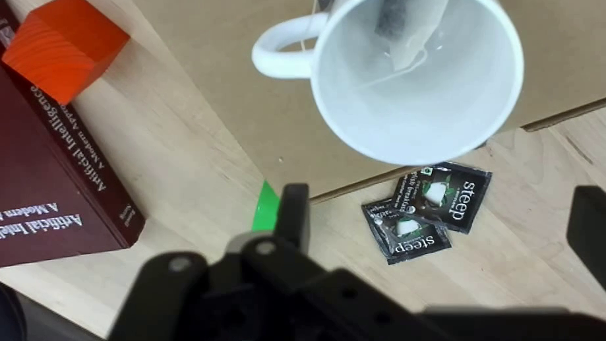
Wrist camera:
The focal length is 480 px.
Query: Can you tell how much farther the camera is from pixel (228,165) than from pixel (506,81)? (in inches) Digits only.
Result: 10.6
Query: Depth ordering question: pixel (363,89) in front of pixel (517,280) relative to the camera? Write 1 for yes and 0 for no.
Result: 1
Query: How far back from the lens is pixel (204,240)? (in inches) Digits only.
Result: 20.2
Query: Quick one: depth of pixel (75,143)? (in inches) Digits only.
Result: 17.2
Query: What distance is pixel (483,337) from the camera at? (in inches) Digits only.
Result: 3.4
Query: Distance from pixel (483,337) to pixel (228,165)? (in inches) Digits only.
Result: 14.8
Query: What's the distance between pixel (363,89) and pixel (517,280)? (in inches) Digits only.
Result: 13.2
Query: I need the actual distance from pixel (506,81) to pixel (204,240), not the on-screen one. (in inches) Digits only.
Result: 15.5
